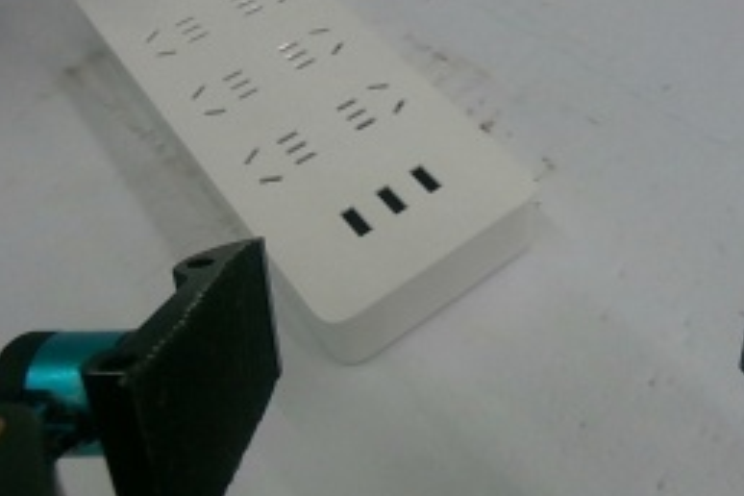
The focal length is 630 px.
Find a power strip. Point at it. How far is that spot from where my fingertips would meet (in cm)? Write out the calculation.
Where the fingertips would meet: pixel (510, 344), depth: about 11.2 cm
Power strip: pixel (356, 171), depth: about 21.4 cm
Forward = object depth - fingertip depth = 21.4 - 11.2 = 10.2 cm
Right of the fingertips: about -4.4 cm
Down from the fingertips: about -5.3 cm
Distance = sqrt(forward^2 + right^2 + down^2) = sqrt(10.2^2 + (-4.4)^2 + (-5.3)^2) = 12.3 cm
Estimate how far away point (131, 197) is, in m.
0.250
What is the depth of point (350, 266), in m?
0.195
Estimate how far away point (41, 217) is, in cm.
24.6
